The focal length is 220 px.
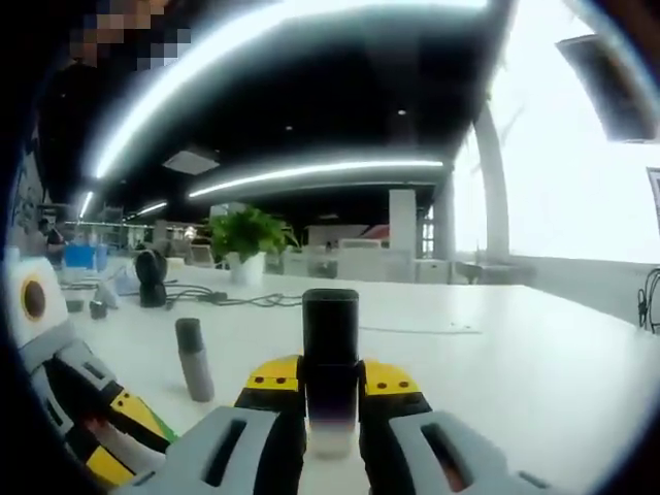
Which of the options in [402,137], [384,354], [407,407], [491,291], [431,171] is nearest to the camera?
[407,407]

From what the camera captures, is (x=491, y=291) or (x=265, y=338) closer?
(x=265, y=338)

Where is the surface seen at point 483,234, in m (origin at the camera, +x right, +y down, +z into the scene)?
(1.772, -0.244, 2.286)

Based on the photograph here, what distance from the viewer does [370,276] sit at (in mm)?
1335

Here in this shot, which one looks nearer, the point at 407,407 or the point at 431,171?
the point at 407,407

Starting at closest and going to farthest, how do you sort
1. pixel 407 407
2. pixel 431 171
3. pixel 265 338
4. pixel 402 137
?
pixel 407 407, pixel 265 338, pixel 402 137, pixel 431 171

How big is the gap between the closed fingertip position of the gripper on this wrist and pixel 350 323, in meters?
0.035

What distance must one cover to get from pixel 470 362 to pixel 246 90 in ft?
9.385

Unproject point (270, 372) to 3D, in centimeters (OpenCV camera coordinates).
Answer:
(-3.1, 5.3, 8.3)

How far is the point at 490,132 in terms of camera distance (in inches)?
68.31

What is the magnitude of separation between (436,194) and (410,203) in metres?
0.744

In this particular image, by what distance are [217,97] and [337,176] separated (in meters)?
3.104

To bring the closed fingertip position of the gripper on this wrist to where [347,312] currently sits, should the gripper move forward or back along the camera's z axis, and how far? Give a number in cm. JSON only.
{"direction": "back", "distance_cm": 2.6}

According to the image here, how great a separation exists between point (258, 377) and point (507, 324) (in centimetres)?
48.7

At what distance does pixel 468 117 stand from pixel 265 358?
340.0 centimetres

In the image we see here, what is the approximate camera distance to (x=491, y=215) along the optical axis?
2.023 metres

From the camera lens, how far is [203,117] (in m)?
2.080

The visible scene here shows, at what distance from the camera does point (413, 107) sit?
2241 mm

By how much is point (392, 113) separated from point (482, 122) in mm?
1201

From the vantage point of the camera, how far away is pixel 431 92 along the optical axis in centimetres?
188.1

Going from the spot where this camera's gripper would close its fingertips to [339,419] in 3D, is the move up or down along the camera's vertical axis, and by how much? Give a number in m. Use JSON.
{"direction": "down", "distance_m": 0.039}

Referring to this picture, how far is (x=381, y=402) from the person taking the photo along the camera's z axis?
2.65 inches

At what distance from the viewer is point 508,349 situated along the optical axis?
0.243m

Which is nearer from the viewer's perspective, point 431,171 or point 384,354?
point 384,354

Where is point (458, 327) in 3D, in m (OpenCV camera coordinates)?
(0.236, 0.146, 0.373)

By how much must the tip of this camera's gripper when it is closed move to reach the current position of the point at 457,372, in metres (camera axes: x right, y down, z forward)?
(0.134, 0.092, 0.085)

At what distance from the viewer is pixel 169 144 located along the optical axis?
2430mm
